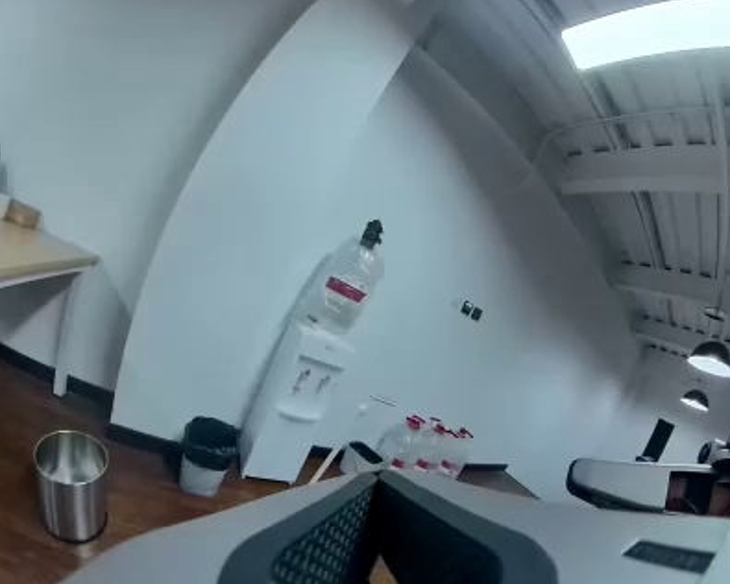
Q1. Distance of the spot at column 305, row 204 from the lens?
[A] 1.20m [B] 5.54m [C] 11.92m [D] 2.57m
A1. A

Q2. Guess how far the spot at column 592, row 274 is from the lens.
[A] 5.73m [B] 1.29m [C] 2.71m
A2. C

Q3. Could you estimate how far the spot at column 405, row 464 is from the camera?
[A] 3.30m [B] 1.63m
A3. B

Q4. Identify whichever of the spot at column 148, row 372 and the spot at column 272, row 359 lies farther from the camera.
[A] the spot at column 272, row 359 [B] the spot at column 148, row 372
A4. A

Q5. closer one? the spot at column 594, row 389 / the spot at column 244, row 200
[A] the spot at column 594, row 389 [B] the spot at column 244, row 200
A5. B

